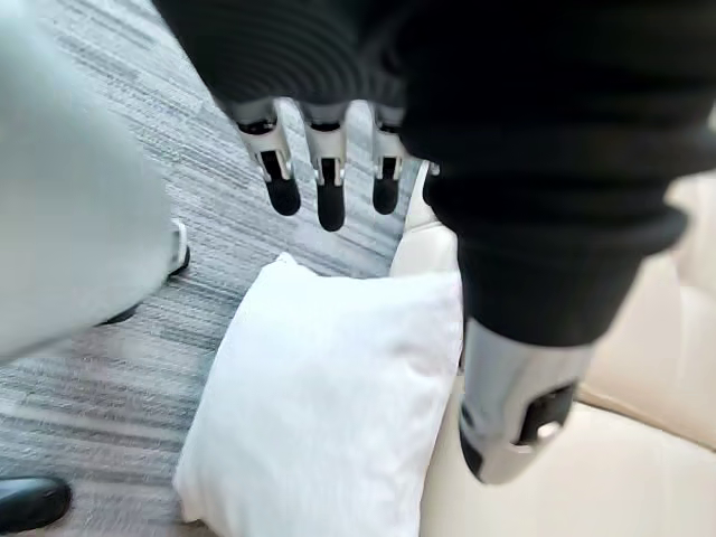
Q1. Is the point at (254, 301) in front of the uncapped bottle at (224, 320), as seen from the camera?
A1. The camera can't see the uncapped bottle from here.

Q2. Need the farther of the white cushion at (326, 415) and the point at (233, 311) from the camera.
A2. It's the point at (233, 311).

